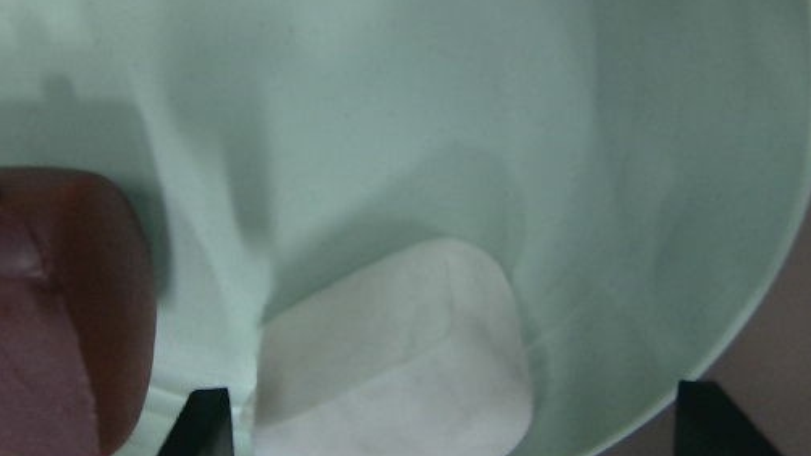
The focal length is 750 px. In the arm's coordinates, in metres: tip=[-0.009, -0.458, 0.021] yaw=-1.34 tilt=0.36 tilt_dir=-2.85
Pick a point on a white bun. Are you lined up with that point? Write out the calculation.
White bun: at (396, 372)
Spot straight below the gripper: (448, 407)
Offset right in the picture ≈ -0.010 m
Offset up in the picture ≈ 0.021 m
Picture right, in the arm's axes = (cos(yaw), sin(yaw)) = (cos(-1.34), sin(-1.34)) = (0.229, -0.973)
Picture up, in the arm's axes = (-sin(yaw), cos(yaw)) = (0.973, 0.229)
Move = offset right × picture right + offset up × picture up = -0.010 × (0.229, -0.973) + 0.021 × (0.973, 0.229) = (0.018, 0.015) m
Target = tip + move = (-0.009, -0.458) + (0.018, 0.015) = (0.009, -0.443) m
Distance to move = √(0.018² + 0.015²) = 0.023 m
Lined up (within 0.02 m)? 0.023 ≥ 0.02, so no
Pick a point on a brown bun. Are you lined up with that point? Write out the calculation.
Brown bun: at (23, 316)
Spot straight below the gripper: (448, 407)
Offset right in the picture ≈ -0.073 m
Offset up in the picture ≈ 0.042 m
Picture right, in the arm's axes = (cos(yaw), sin(yaw)) = (cos(-1.34), sin(-1.34)) = (0.229, -0.973)
Picture up, in the arm's axes = (-sin(yaw), cos(yaw)) = (0.973, 0.229)
Move = offset right × picture right + offset up × picture up = -0.073 × (0.229, -0.973) + 0.042 × (0.973, 0.229) = (0.024, 0.081) m
Target = tip + move = (-0.009, -0.458) + (0.024, 0.081) = (0.015, -0.377) m
Distance to move = √(0.024² + 0.081²) = 0.084 m
Lined up (within 0.02 m)? 0.084 ≥ 0.02, so no
